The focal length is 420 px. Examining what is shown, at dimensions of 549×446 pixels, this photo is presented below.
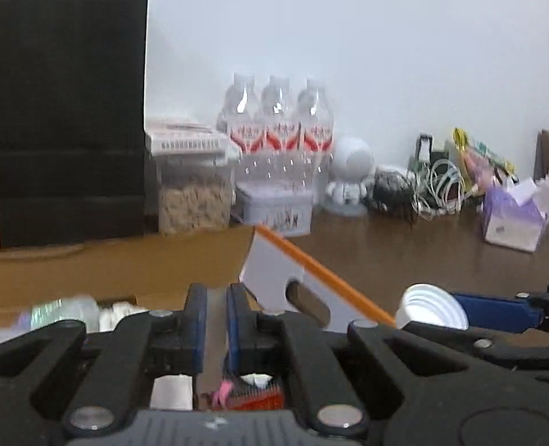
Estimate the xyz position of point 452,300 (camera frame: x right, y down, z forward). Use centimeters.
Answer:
(9.7, 4.3, 21.4)

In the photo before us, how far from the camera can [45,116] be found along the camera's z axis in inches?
17.86

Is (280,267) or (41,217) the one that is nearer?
(280,267)

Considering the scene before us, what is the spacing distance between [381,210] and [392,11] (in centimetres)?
38.0

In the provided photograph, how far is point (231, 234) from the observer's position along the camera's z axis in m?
0.430

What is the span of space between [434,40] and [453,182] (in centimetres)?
29.5

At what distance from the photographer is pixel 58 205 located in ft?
1.606

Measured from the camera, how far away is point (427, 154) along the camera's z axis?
81.1 centimetres

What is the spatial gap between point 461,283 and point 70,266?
1.500 feet

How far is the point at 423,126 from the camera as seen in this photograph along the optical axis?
839mm

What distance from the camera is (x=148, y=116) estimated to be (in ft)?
2.007

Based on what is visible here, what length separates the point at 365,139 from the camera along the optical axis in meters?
0.788

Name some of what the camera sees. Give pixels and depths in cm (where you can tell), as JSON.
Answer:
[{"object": "white bottle cap", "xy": [427, 310], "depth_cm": 21.6}, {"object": "thin grey strip", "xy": [217, 338]}, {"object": "black paper bag", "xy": [67, 111], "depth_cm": 46.2}]

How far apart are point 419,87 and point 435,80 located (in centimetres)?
4.8

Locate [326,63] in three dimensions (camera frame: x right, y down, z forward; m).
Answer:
(0.096, -0.276, 0.701)

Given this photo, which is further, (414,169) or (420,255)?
(414,169)

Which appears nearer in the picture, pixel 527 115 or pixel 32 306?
pixel 32 306

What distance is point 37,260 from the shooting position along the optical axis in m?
0.337
